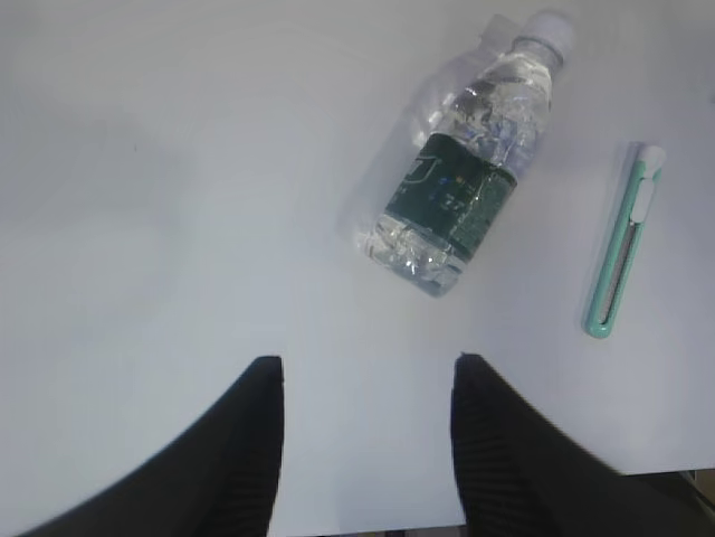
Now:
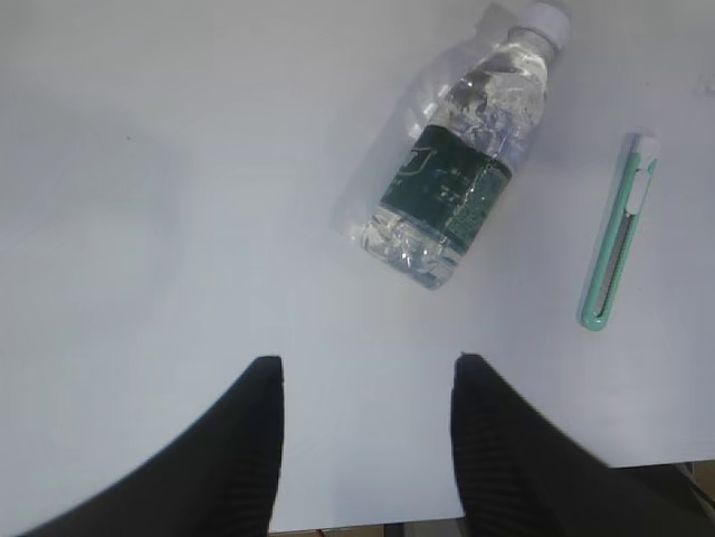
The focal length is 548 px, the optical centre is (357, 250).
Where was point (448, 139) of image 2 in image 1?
[453, 148]
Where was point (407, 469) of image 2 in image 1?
[410, 475]
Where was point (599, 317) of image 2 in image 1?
[603, 324]
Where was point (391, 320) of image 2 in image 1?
[395, 327]
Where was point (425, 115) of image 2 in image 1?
[430, 124]
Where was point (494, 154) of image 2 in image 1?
[499, 163]
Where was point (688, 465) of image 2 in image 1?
[692, 473]
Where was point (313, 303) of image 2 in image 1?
[317, 310]
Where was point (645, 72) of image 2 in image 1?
[649, 81]
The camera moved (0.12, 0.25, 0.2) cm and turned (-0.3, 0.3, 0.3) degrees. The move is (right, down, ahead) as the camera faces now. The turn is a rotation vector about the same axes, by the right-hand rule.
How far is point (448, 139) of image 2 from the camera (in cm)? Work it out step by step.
Match in image 1: (453, 148)
Lens distortion: small
With the camera's turn undone = (453, 148) rotated by (0.3, -0.3, -0.3) degrees = (450, 145)
Disparity in y = 145 − 139 = 6 px, too small to triangulate
Estimated depth ≈ 30.9 cm
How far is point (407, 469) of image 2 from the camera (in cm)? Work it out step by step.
Match in image 1: (410, 475)
Lens distortion: small
With the camera's turn undone = (410, 475) rotated by (0.3, -0.3, -0.3) degrees = (408, 471)
Disparity in y = 471 − 469 = 2 px, too small to triangulate
Estimated depth ≈ 36.2 cm
